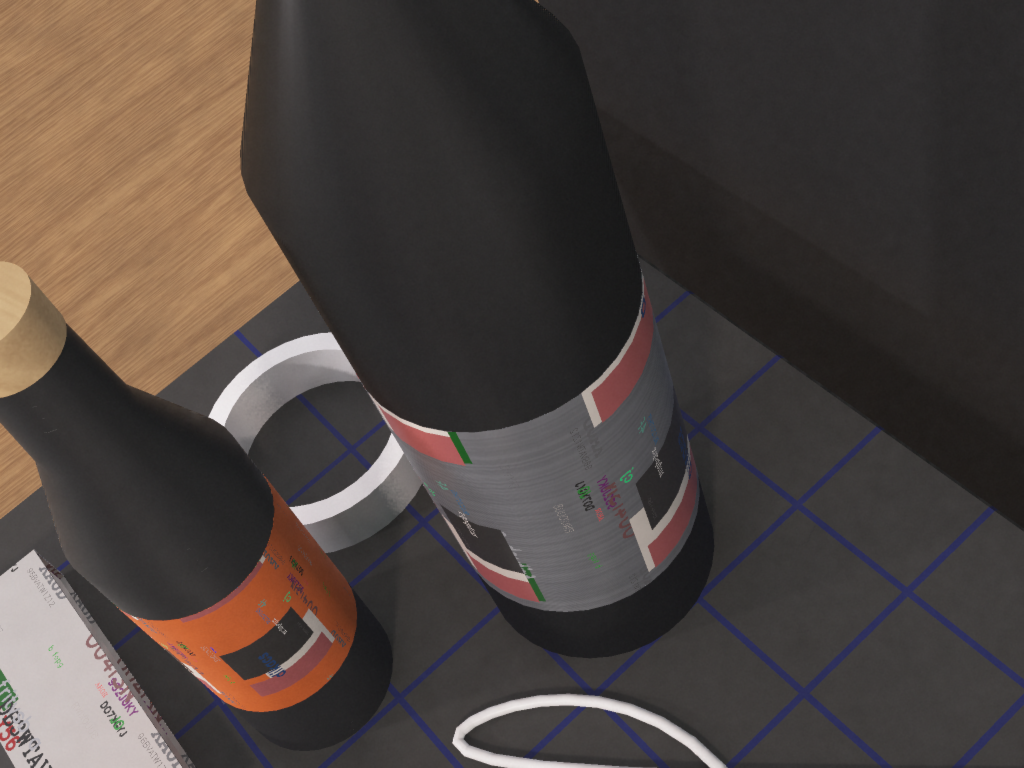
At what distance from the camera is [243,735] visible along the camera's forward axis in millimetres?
507

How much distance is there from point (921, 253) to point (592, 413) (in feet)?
0.710

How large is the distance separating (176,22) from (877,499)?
5.042 ft

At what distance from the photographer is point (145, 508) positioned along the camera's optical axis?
0.374 m

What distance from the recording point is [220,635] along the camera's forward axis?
41.7 cm

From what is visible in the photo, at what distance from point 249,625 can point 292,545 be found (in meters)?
0.028

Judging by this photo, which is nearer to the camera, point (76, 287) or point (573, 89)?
point (573, 89)

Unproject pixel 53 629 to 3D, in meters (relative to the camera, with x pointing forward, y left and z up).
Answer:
(0.526, 0.179, -0.096)

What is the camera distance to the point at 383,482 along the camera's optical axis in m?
0.527

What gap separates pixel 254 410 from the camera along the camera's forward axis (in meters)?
0.581

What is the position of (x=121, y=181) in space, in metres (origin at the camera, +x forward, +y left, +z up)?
(1.658, 0.479, 0.249)

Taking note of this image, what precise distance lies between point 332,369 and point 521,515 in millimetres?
204

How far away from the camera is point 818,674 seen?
0.464m

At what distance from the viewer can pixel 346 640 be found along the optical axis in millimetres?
467

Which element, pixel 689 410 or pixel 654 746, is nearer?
pixel 654 746

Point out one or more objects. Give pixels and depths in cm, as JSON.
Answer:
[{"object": "bottle", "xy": [188, 535], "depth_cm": 38.3}]

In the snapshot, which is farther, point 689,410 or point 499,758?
point 689,410

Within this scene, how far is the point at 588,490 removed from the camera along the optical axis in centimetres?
39.8
